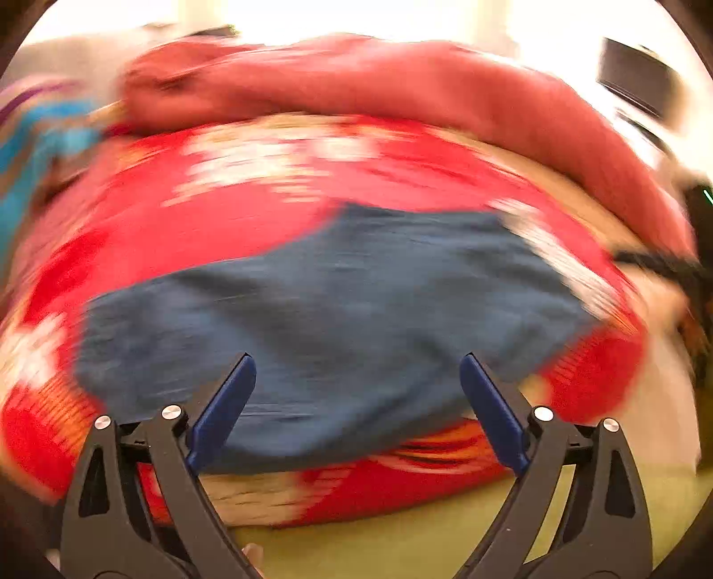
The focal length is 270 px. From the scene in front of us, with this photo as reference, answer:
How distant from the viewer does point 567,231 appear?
34.6 centimetres

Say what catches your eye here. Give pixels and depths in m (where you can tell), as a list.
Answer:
- blue pants [321, 312]: 0.198 m
- yellow-green sheet [446, 535]

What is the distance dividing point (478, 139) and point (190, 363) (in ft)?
2.678

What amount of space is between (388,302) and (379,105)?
0.578 metres

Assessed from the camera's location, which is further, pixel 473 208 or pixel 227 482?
pixel 473 208

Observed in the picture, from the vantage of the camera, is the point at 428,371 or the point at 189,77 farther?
the point at 189,77

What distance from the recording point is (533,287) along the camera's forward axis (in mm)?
246

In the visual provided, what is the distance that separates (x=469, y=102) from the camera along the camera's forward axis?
0.586m

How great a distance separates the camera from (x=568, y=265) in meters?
0.274

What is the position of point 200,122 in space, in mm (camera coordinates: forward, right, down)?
(524, -397, -415)

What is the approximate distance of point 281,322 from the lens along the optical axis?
191mm

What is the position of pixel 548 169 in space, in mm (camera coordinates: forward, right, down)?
(613, 570, -342)

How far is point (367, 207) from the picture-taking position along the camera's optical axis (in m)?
0.291

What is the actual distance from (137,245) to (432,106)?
0.699 meters

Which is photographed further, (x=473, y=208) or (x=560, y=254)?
(x=473, y=208)

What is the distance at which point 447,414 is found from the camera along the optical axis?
0.158 meters

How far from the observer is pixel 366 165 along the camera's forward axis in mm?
414

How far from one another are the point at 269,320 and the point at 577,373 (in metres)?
0.284
